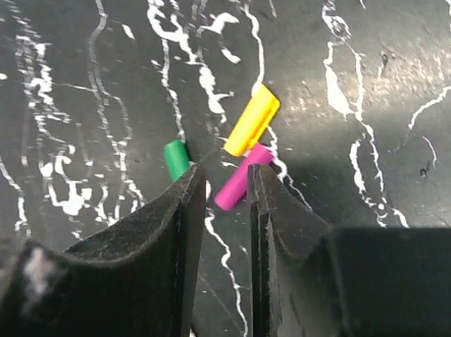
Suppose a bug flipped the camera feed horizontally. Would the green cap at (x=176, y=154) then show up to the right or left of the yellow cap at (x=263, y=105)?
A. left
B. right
B

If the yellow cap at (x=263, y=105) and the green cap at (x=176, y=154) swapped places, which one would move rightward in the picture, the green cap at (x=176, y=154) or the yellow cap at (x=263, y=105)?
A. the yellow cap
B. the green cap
B

